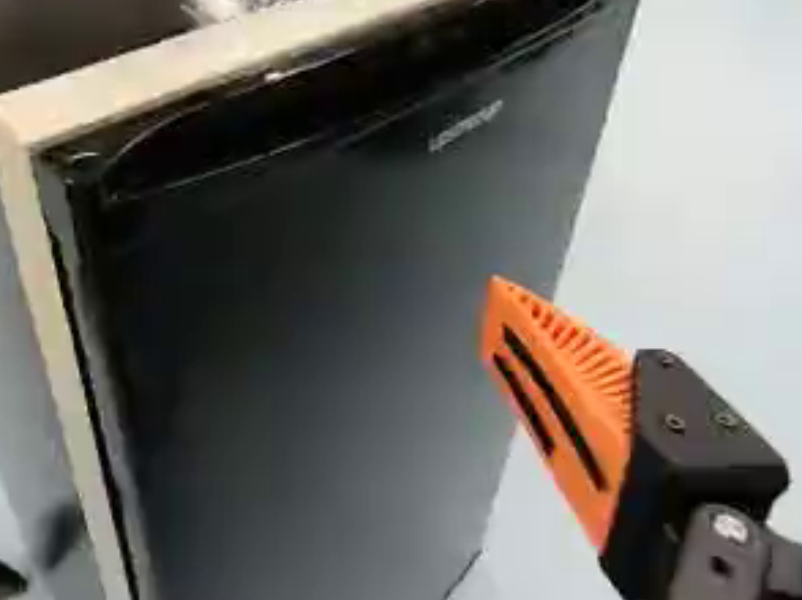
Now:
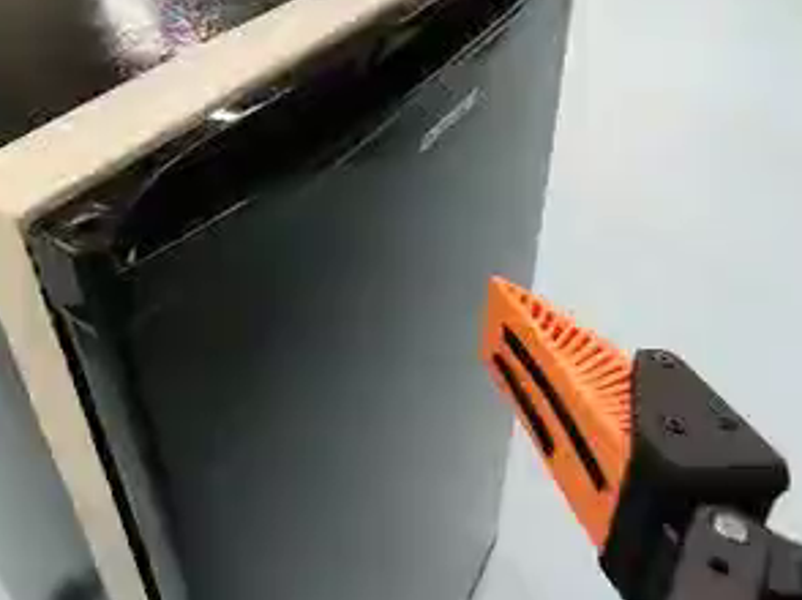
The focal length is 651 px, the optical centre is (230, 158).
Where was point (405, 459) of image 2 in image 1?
[380, 444]
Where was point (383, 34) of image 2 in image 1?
[405, 31]
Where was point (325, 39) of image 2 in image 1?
[347, 29]
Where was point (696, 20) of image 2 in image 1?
out of view
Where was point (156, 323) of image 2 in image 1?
[134, 256]
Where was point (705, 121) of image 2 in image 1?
[793, 177]
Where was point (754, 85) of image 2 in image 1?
out of view
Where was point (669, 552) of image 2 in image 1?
on the gripper
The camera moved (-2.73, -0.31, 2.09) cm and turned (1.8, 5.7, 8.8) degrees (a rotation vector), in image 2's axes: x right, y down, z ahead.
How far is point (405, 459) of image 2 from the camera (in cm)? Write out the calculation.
Same point in image 1: (380, 444)
Lens distortion: small
Without the rotation = (380, 444) rotated by (-1.8, -5.7, -8.8) degrees = (358, 441)
Shift in x = 358 − 405 = -47 px
Pixels from centre = 358 − 230 = 128 px
Depth = (focal length × move right − pixels from centre × move ahead) / shift = (651 × (-2.73) − 128 × 2.09) / (-47) = (-1777.23 − 267.52) / (-47) = -2044.75 / (-47) = 43.5 cm
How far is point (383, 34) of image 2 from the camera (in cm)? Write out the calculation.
Same point in image 1: (405, 31)
Lens distortion: small
Without the rotation = (405, 31) rotated by (-1.8, -5.7, -8.8) degrees = (317, 35)
Shift in x = 317 − 383 = -66 px
Pixels from centre = 317 − 230 = 87 px
Depth = (focal length × move right − pixels from centre × move ahead) / shift = (651 × (-2.73) − 87 × 2.09) / (-66) = (-1777.23 − 181.83) / (-66) = -1959.06 / (-66) = 29.7 cm
